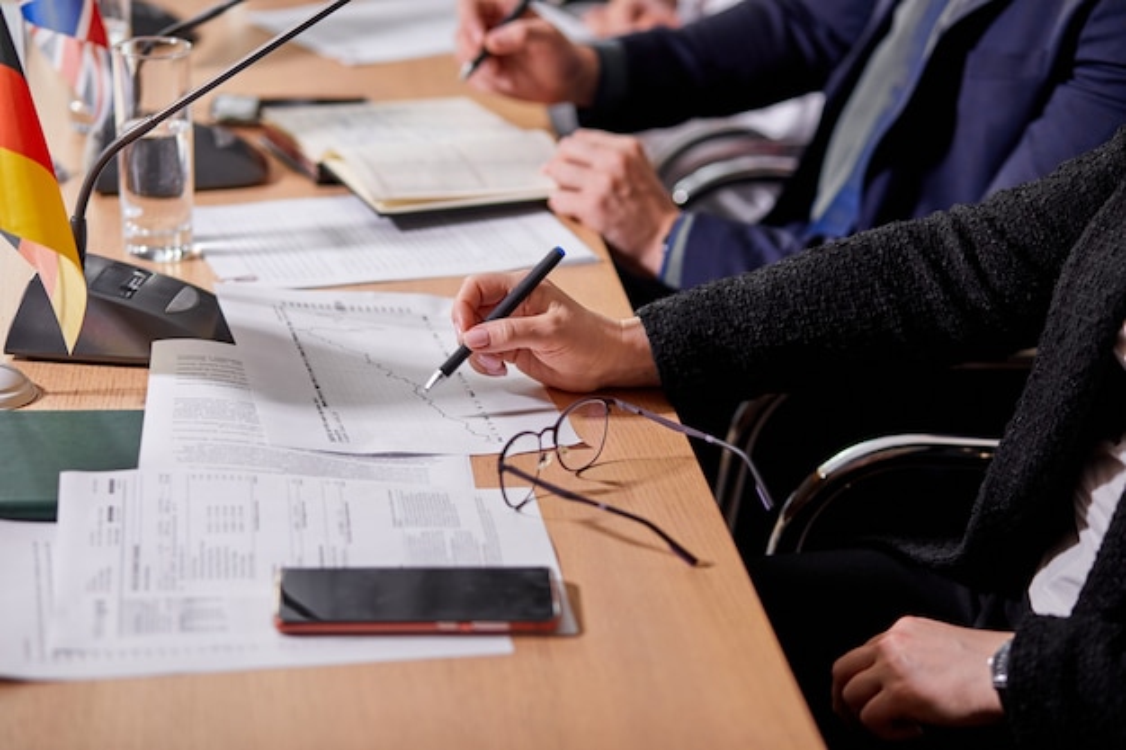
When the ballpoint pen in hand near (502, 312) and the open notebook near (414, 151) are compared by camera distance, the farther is the open notebook.
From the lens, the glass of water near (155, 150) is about 1.40 m away.
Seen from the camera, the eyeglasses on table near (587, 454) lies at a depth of 1.20 m.
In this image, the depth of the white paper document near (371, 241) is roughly 1.47 m.
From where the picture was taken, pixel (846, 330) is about 1.32 m away.
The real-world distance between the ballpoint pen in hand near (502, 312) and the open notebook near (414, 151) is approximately 0.36 m.
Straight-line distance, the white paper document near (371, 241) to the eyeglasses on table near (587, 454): 0.34 m.
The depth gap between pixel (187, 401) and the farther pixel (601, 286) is 0.24 m.
